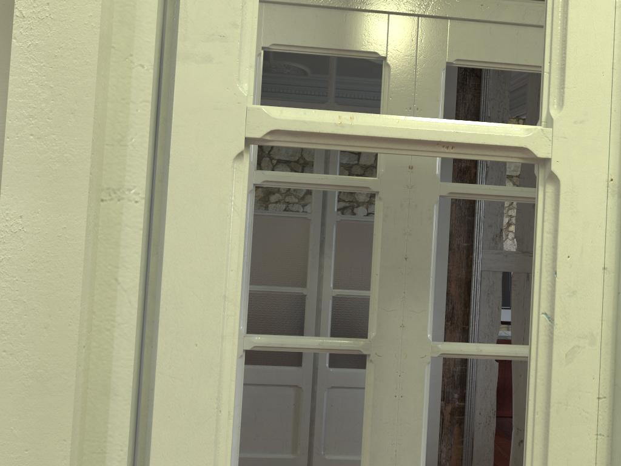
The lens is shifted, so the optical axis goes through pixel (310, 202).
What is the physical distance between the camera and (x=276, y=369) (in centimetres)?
291

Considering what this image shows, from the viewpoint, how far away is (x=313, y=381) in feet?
9.68

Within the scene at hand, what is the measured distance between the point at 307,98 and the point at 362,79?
330 mm

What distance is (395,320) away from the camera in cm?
144

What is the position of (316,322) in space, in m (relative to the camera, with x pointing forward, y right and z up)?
(2.96, 0.04, -0.66)

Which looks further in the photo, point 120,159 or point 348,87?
point 348,87

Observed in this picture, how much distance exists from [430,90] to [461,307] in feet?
6.13

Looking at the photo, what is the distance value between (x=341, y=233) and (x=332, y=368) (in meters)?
0.74

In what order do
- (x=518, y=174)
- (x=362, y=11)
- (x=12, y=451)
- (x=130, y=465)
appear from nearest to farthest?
(x=12, y=451)
(x=130, y=465)
(x=362, y=11)
(x=518, y=174)

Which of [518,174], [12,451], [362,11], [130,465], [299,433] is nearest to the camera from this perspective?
[12,451]

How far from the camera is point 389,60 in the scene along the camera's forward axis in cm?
146

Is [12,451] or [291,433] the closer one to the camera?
[12,451]

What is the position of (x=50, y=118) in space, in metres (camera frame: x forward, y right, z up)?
(0.51, -0.25, 0.08)

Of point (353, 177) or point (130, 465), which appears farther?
point (353, 177)

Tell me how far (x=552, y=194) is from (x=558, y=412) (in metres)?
0.24

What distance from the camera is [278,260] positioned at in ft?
9.65

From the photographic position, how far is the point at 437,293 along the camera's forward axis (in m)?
3.01

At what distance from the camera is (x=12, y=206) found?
1.67 feet

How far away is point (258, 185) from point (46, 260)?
938 mm

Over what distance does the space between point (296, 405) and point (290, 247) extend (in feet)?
2.82

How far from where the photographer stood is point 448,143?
589mm

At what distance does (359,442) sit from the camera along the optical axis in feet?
9.70

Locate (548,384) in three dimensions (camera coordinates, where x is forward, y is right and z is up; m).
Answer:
(0.59, 0.26, -0.20)
